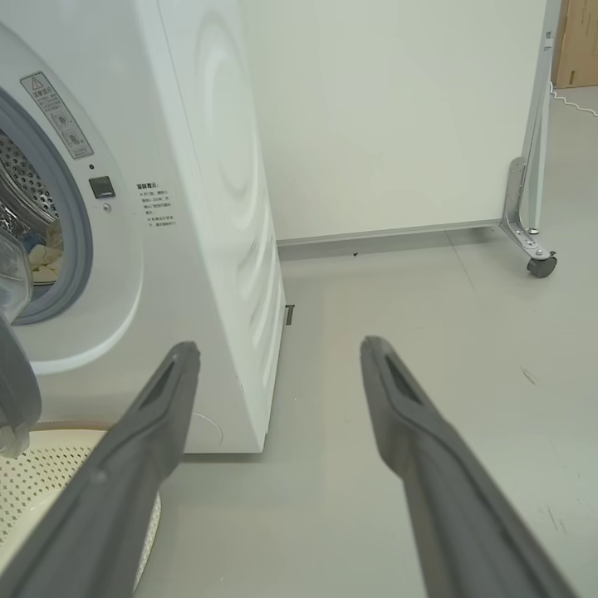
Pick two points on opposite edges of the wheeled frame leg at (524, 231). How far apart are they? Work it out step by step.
True span: about 27.0 cm
Edges: (507, 175), (539, 277)
Span in pixels = sqrt((539 - 507)^2 + (277 - 175)^2) = 107 px
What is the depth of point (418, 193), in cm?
104.4
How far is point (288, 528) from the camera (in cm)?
56.9
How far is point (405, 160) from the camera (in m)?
0.997
